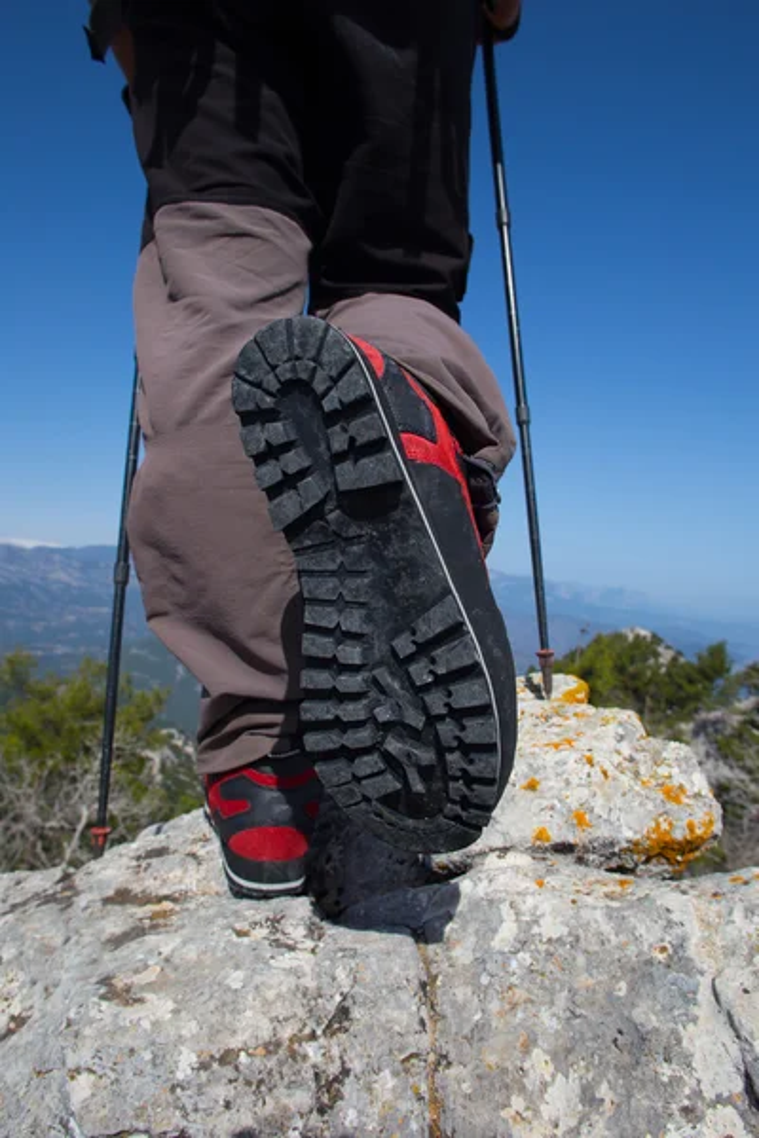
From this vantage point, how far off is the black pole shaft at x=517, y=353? 1.41 meters, roughly.
